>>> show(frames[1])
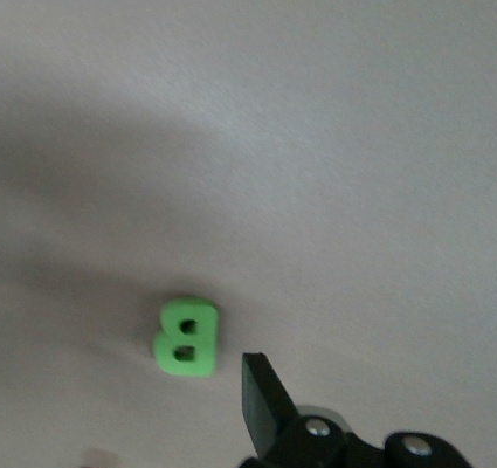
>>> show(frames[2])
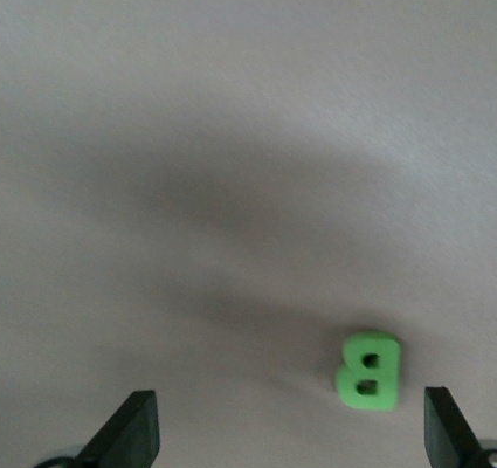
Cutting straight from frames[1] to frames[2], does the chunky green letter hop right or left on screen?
Right

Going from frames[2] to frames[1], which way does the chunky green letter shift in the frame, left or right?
Left

